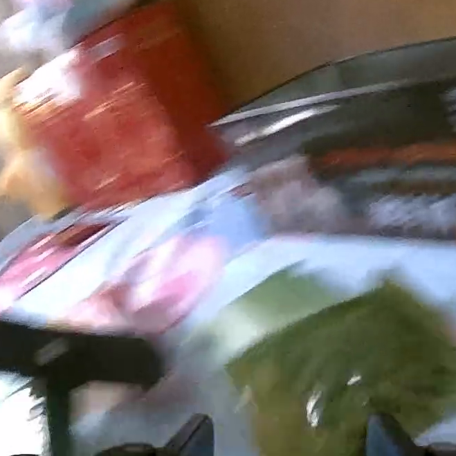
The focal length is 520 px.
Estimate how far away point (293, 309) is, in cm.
22.2
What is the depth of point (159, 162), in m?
0.534
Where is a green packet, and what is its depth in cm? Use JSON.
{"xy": [314, 360], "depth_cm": 19.3}
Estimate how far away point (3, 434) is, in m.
0.275
